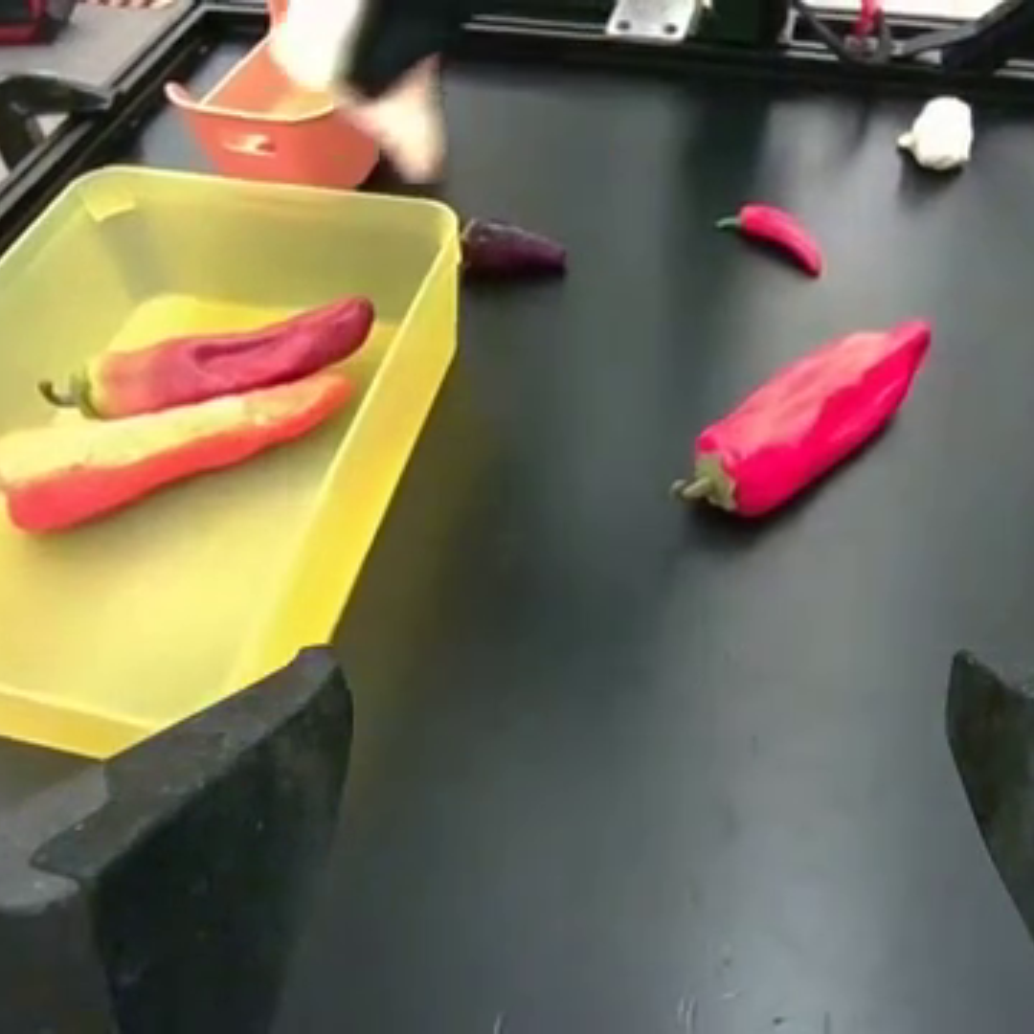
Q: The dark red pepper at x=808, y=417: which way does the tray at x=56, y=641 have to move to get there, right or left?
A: Right.
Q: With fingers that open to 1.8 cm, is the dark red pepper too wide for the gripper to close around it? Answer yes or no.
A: Yes.
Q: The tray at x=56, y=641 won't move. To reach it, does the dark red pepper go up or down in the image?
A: Down.
